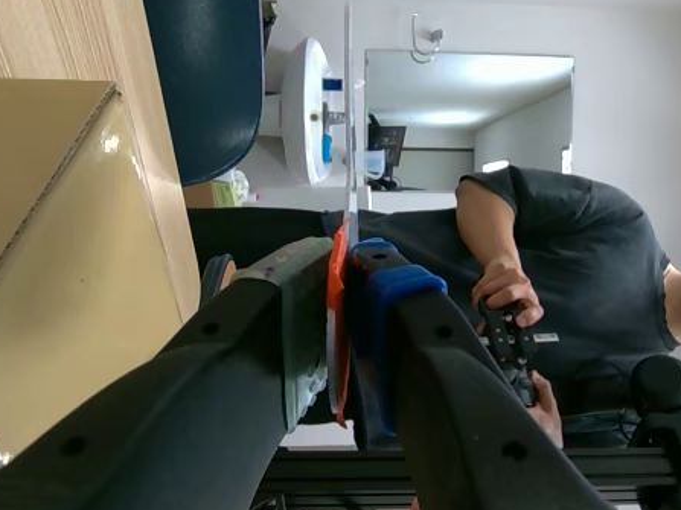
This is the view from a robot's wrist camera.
What's the z-distance of the black shirt at 576,267 from the camera? (in centimetres) 100.2
How big is the depth gap between the spot at pixel 533,31 and the spot at pixel 220,366? (in centimetres) 240.3
Compare the depth of the spot at pixel 180,108 and the spot at pixel 314,110; which is closer to the camera? spot at pixel 180,108
Given the spot at pixel 221,335 and the spot at pixel 139,209, return the one farther from the camera. spot at pixel 139,209
Can you estimate how far the spot at pixel 139,209 is from the black shirt at 576,267? (in centimetres) 94.7
How far is the spot at pixel 180,108 away from the spot at pixel 643,318? (in centimetres) 86.1
